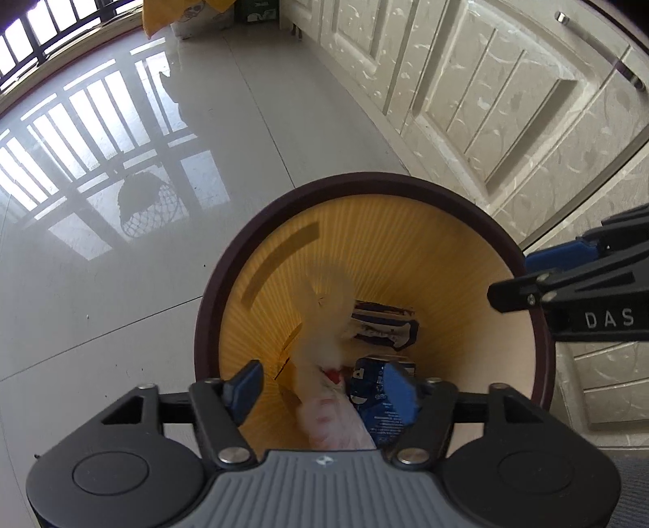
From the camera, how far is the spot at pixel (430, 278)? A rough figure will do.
29cm
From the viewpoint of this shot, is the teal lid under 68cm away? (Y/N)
teal lid not found
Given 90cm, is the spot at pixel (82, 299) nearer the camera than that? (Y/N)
Y
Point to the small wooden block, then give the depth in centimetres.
no small wooden block visible
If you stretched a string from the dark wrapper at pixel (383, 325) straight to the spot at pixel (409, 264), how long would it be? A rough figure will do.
8cm
